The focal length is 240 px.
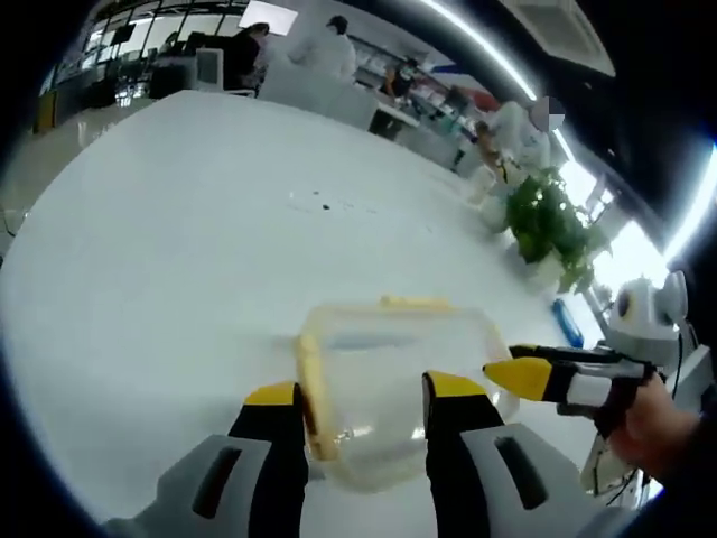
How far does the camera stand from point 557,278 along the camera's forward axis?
1.533ft

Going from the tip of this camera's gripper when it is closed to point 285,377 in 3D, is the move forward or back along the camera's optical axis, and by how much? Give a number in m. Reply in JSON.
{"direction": "forward", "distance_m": 0.032}

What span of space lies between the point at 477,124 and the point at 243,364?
1.502 meters

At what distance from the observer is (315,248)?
26.1 cm

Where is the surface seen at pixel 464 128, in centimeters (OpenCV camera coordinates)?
(184.0, -261.0, 358.2)

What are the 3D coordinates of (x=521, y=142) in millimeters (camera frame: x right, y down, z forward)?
(944, -761, 1056)

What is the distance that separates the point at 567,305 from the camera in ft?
2.297

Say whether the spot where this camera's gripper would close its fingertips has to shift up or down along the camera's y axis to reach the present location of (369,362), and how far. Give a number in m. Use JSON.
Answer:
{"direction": "down", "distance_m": 0.028}

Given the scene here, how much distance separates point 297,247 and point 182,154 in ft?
0.872

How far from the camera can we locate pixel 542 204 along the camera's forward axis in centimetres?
45.3

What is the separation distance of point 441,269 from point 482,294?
9.3cm

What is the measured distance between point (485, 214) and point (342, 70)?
69.49 inches

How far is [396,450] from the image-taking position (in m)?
0.146

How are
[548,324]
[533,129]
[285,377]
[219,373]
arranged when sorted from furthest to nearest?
[533,129]
[548,324]
[285,377]
[219,373]

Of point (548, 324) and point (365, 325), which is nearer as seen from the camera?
point (365, 325)

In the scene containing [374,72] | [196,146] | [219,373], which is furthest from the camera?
[374,72]

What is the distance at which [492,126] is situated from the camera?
1.035m

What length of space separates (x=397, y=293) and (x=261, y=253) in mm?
156

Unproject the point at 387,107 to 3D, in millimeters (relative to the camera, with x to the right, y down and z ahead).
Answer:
(266, -1994, 2434)

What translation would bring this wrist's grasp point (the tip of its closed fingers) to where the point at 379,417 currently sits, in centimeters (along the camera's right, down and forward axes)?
(1.3, 6.7, 3.7)

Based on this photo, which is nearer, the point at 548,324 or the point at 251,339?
the point at 251,339

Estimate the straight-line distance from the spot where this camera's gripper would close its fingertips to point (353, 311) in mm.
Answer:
77

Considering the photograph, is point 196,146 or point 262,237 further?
point 196,146

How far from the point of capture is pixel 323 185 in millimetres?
361

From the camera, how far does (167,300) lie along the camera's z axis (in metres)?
0.141

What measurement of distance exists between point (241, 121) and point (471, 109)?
452.0 centimetres

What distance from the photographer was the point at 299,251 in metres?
0.247
